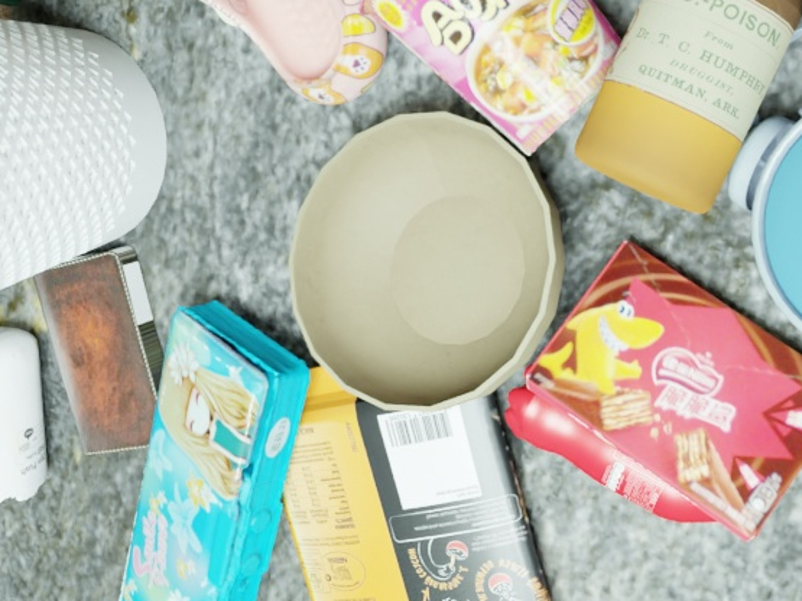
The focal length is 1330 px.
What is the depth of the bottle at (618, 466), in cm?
67.6
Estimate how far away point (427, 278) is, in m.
0.66
